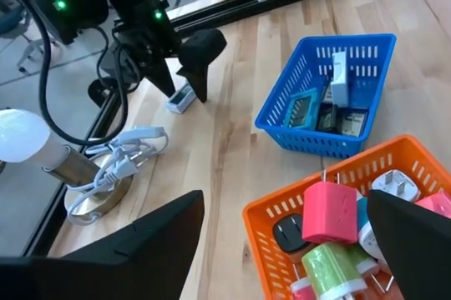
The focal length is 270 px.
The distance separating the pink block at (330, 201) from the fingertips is 3 in.
